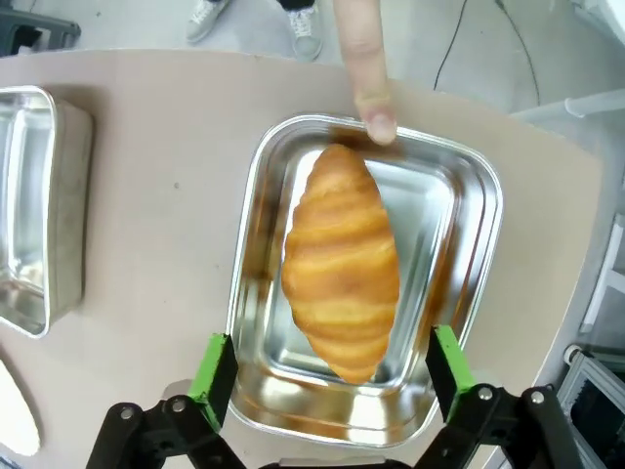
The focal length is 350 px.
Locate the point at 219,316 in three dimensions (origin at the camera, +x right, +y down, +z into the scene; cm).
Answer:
(-6.7, 5.3, 24.3)

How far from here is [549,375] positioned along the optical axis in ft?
3.825

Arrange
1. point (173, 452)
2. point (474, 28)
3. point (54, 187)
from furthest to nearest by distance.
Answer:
1. point (474, 28)
2. point (54, 187)
3. point (173, 452)

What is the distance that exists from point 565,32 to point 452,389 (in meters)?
1.480

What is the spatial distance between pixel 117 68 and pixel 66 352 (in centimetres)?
25.6

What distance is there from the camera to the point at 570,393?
1.044m

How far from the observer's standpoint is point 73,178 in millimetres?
204

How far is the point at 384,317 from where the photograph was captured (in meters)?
0.187

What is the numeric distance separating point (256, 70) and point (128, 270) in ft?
0.560

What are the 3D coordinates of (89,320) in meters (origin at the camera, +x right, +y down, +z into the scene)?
(-0.192, 0.068, 0.255)

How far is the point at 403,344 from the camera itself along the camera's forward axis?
23.4 cm

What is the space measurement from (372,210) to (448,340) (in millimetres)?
78

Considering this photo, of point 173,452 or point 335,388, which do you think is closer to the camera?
point 173,452

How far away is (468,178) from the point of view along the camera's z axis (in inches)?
7.12

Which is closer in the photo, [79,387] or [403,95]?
[403,95]

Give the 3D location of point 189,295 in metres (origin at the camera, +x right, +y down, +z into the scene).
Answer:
(-0.089, 0.039, 0.241)

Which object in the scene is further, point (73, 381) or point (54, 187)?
point (73, 381)

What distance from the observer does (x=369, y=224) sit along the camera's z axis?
0.172 meters

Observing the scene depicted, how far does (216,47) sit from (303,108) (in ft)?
3.326

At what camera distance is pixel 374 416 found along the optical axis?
8.55 inches

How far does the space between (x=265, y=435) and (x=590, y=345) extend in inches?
60.26

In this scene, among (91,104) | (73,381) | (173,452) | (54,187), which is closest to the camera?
(173,452)

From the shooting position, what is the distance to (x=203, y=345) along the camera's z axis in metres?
0.249
